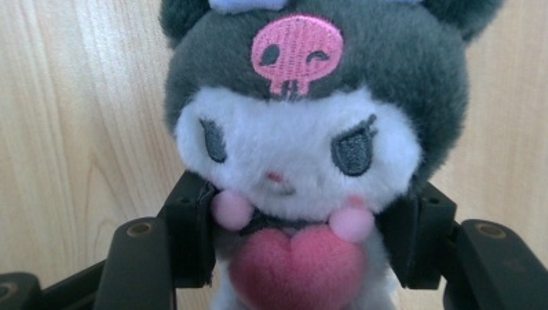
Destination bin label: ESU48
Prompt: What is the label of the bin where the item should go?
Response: The item should go in the bin labelled ESU48.

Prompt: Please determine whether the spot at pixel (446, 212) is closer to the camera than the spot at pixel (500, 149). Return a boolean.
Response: True

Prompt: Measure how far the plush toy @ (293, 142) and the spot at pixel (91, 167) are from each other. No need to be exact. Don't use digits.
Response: Eleven centimetres

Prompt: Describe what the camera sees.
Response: A dark grey and white plush character with a pink skull on its forehead and a pink heart at its front lies on a pale wood-grain surface. Black gripper fingers reach in from both sides at the bottom of the view, on either side of the toy.

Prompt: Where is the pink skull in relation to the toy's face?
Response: The pink skull is on the dark forehead, just above the white face.

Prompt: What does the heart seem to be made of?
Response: Soft, fuzzy plush fabric

